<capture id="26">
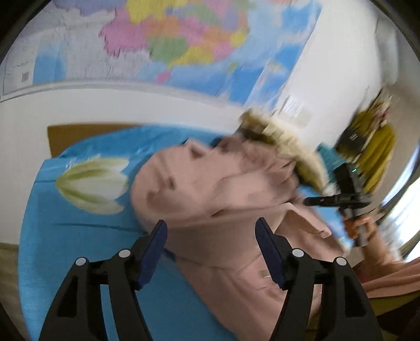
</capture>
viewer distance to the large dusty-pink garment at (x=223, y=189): 32.7 cm
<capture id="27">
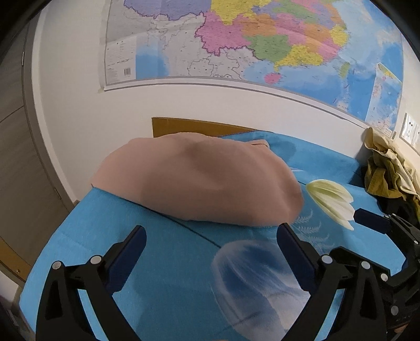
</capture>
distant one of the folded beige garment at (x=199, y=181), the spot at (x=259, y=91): the spot at (x=259, y=91)
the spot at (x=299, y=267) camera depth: 7.5 cm
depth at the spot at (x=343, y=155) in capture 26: 99.0 cm
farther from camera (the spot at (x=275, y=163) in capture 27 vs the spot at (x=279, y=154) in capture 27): the spot at (x=279, y=154) in capture 27
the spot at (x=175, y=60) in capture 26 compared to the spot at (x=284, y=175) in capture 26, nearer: the spot at (x=175, y=60) in capture 26
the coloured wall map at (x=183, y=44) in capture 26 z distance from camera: 26.6 cm
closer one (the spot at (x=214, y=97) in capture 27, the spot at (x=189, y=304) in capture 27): the spot at (x=189, y=304) in capture 27
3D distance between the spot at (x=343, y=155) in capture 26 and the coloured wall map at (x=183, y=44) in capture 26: 136.2 cm
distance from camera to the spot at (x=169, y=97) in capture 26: 35.6 cm
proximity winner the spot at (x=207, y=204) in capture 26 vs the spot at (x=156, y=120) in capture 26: the spot at (x=207, y=204) in capture 26
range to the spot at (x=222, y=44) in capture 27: 25.4 cm
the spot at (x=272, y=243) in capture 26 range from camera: 8.2 cm
